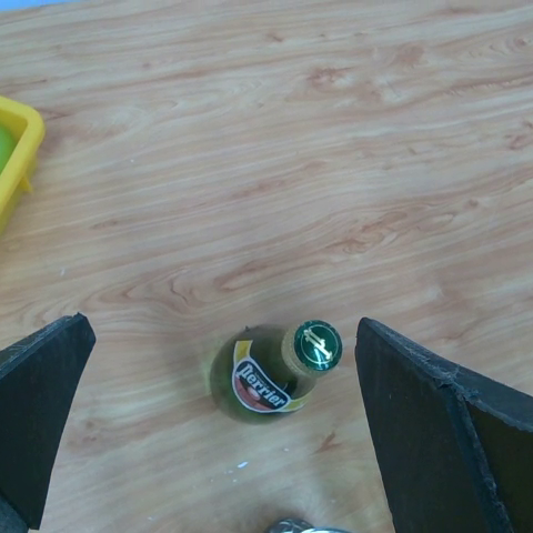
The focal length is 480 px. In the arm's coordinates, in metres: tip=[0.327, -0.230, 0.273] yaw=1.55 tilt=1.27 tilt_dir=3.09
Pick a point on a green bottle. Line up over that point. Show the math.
Green bottle: at (243, 385)
Going straight down, the gripper lands at: (176, 410)
Error right in the image ~ 0.035 m
Error up in the image ~ 0.004 m
Image right, in the arm's axes = (cos(yaw), sin(yaw)) = (cos(1.55), sin(1.55)) = (0.021, 1.000)
Image up, in the arm's axes = (-sin(yaw), cos(yaw)) = (-1.000, 0.021)
Move = error right * image right + error up * image up = 0.035 * (0.021, 1.000) + 0.004 * (-1.000, 0.021) = (-0.003, 0.035) m
Target = tip + move = (0.327, -0.230) + (-0.003, 0.035) = (0.324, -0.195) m
Length of the move = sqrt((-0.003)**2 + 0.035**2) = 0.035 m
Already lined up (within 0.02 m)? 0.035 >= 0.02, so no
